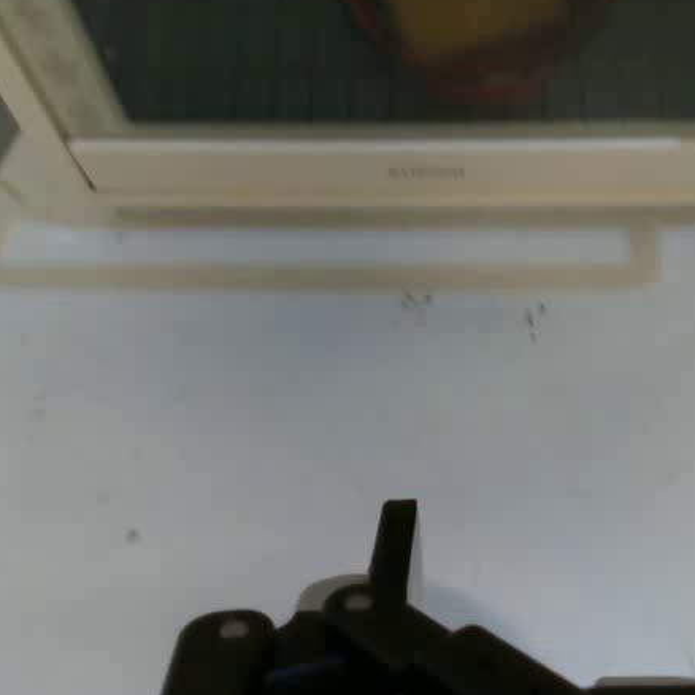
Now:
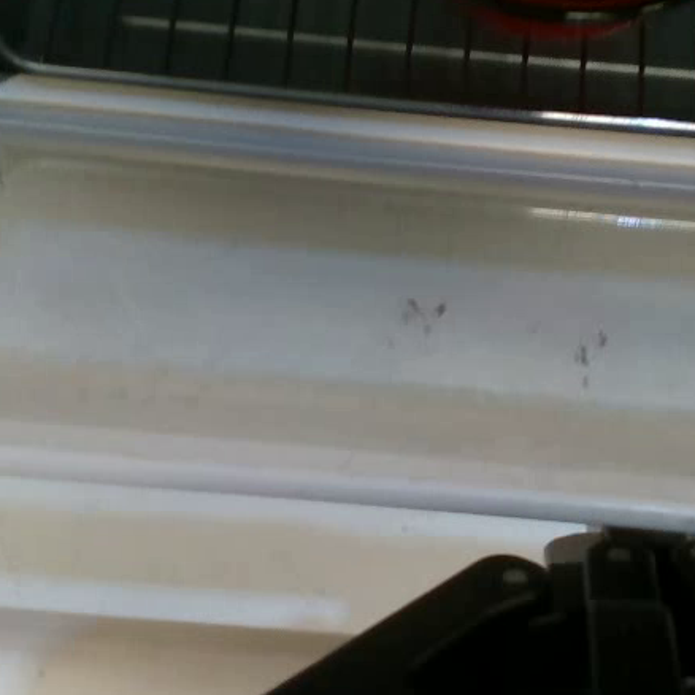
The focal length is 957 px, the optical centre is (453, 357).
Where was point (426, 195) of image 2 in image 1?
[416, 218]
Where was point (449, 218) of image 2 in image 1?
[433, 231]
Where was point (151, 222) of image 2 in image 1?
[229, 252]
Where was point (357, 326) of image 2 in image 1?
[375, 306]
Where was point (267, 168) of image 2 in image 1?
[306, 207]
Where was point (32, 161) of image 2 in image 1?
[146, 219]
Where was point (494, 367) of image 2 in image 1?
[471, 324]
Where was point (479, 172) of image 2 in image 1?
[449, 192]
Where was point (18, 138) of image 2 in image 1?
[140, 199]
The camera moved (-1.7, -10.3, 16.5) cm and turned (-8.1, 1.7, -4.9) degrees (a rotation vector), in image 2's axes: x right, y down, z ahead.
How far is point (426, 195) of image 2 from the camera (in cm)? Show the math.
In image 1: (416, 218)
Lens distortion: small
With the camera's turn undone = (416, 218) rotated by (8.1, -1.7, 4.9) degrees = (404, 72)
Parallax in y = 72 - 195 = -123 px
Pixels from centre = 72 - 357 = -285 px
Depth = (focal length · move down - pixels from centre · move ahead) / parallax = (957 · (-10.3) - (-285) · 16.5) / (-123) = (-9857.1 - (-4702.5)) / (-123) = -5154.6 / (-123) = 41.9 cm
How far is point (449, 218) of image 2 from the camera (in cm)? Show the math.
In image 1: (433, 231)
Lens distortion: small
With the camera's turn undone = (433, 231) rotated by (8.1, -1.7, 4.9) degrees = (421, 87)
Parallax in y = 87 - 218 = -131 px
Pixels from centre = 87 - 357 = -270 px
Depth = (focal length · move down - pixels from centre · move ahead) / parallax = (957 · (-10.3) - (-270) · 16.5) / (-131) = (-9857.1 - (-4455)) / (-131) = -5402.1 / (-131) = 41.2 cm
